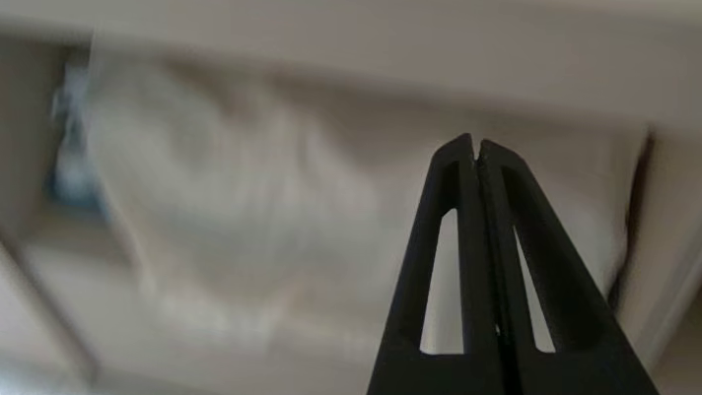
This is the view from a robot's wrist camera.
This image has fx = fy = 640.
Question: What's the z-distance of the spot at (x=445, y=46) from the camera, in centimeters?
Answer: 46.9 cm.

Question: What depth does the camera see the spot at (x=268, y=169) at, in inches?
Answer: 31.4 in.

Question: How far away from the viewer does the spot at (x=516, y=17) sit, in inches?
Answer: 17.0 in.

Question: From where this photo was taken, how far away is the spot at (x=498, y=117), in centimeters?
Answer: 72.8 cm.

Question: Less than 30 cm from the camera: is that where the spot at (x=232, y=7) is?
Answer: No.

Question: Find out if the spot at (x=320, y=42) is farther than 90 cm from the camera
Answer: No.

